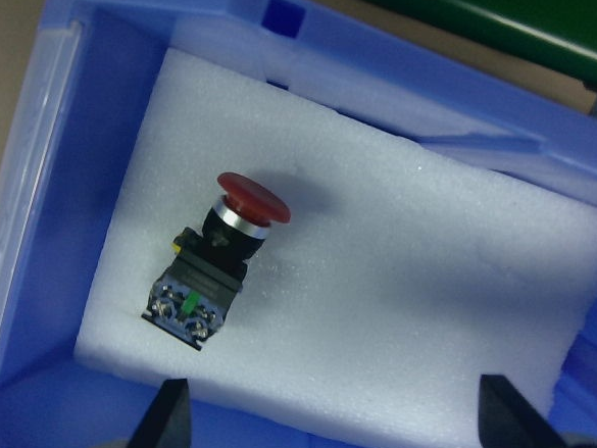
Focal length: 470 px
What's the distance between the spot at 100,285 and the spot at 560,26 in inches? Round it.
10 inches
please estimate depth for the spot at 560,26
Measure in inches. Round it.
8 inches
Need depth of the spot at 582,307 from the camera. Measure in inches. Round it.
10 inches
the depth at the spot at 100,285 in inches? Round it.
10 inches
